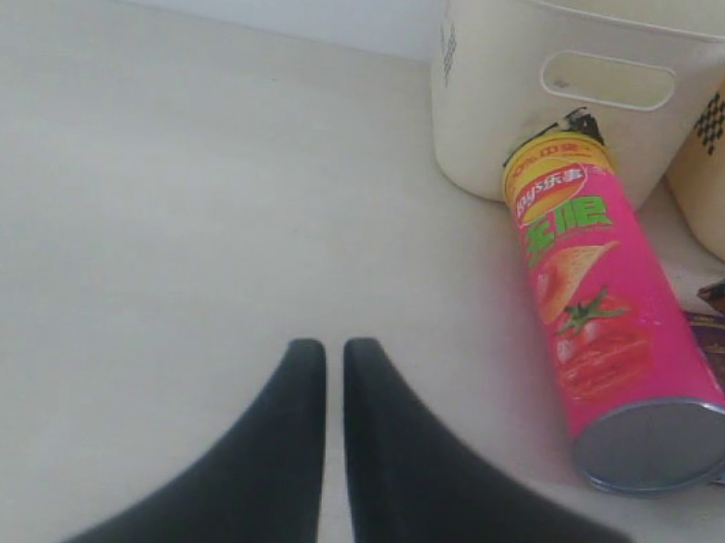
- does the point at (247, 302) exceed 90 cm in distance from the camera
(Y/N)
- N
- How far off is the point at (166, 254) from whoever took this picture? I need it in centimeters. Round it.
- ~38 cm
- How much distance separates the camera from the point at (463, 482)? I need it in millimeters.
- ~69 mm
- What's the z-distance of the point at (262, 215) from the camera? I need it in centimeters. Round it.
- ~42 cm
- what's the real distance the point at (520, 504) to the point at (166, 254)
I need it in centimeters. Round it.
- ~34 cm
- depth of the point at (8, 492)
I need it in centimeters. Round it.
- ~26 cm
